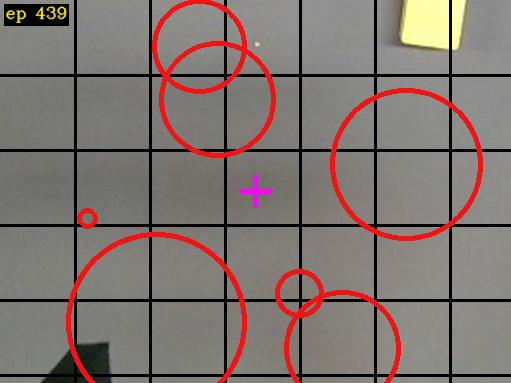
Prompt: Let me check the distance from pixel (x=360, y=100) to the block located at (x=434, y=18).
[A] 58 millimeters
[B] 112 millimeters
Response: B

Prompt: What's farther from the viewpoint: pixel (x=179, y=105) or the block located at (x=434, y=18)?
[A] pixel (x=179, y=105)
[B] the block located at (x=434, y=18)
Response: A

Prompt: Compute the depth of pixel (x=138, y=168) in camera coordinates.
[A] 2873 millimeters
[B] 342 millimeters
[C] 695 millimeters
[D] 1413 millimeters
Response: C

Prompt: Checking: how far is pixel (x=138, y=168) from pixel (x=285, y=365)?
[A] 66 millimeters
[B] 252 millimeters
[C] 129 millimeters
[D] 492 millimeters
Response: B

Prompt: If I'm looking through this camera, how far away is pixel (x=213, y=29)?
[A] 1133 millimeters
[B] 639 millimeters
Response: B

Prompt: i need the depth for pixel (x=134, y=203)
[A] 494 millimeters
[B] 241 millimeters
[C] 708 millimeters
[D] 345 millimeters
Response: C

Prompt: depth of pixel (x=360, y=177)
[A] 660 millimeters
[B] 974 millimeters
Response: A

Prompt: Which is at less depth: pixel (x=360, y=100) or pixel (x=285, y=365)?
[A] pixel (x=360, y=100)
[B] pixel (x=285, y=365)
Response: A

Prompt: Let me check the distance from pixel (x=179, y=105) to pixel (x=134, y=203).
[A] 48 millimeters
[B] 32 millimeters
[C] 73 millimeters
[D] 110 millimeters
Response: D

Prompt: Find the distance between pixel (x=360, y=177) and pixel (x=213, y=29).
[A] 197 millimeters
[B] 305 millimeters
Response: A

